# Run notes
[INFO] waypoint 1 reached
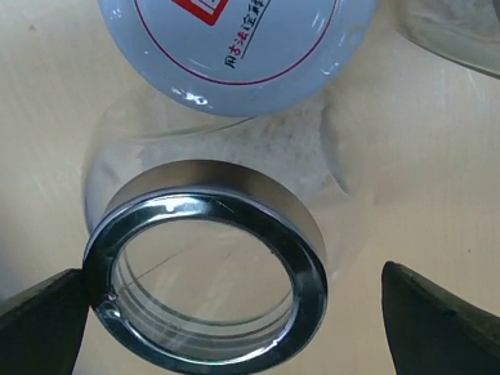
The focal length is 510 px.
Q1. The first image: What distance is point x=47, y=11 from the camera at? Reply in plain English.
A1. 0.211 meters or so.

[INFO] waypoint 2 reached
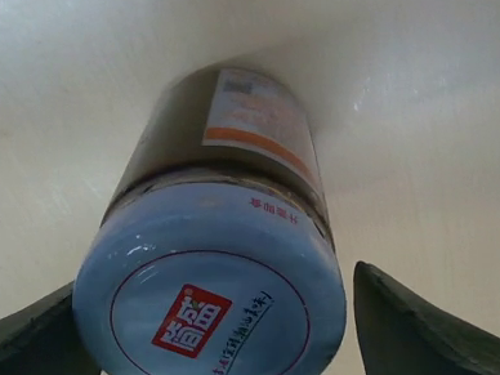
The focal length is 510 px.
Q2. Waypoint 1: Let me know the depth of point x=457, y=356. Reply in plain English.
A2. Close to 0.089 meters.

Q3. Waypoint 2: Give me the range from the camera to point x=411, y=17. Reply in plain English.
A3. It's about 0.171 meters away.

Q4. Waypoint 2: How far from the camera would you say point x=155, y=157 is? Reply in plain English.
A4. It's roughly 0.118 meters from the lens.

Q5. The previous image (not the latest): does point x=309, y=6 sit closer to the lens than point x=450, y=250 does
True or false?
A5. true

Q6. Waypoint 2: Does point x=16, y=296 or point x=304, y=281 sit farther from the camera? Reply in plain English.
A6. Point x=16, y=296.

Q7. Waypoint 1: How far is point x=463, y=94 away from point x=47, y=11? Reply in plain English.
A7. Close to 0.175 meters.

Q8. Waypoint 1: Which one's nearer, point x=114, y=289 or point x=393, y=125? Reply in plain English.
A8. Point x=114, y=289 is in front.

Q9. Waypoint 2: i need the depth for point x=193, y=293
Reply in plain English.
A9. Looks like 0.099 meters.

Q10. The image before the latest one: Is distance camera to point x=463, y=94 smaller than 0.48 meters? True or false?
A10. true

